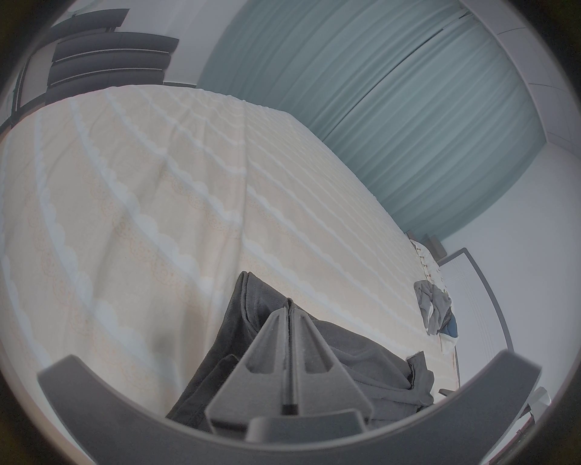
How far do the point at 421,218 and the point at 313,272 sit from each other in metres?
1.767

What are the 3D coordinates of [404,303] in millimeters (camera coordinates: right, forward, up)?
(349, 389, -217)

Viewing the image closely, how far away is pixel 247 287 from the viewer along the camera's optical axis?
0.130 m

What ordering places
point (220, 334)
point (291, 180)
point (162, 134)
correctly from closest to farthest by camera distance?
1. point (220, 334)
2. point (162, 134)
3. point (291, 180)

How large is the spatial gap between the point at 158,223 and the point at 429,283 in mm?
915

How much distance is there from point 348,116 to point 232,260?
4.910 feet

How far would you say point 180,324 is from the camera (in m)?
0.096

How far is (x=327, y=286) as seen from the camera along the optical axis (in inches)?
8.80

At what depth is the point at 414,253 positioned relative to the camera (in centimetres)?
101.8

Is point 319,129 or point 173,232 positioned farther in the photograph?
point 319,129

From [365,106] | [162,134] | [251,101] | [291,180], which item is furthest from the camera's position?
[251,101]

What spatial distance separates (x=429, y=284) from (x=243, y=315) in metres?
0.830

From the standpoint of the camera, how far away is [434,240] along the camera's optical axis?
1377 mm

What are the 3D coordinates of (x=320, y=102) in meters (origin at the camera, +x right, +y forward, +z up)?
(0.262, 1.104, 1.128)

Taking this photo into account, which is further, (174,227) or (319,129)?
(319,129)

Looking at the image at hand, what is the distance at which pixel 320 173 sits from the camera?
1.649ft

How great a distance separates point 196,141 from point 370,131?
1.418 meters

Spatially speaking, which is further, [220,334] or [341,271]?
[341,271]

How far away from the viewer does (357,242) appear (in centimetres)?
38.1

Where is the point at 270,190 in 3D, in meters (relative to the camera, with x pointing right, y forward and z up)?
(-0.034, 0.268, 0.074)

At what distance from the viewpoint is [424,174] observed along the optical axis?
1.124 meters

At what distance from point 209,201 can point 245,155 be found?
0.143 meters

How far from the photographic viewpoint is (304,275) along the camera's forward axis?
208 millimetres
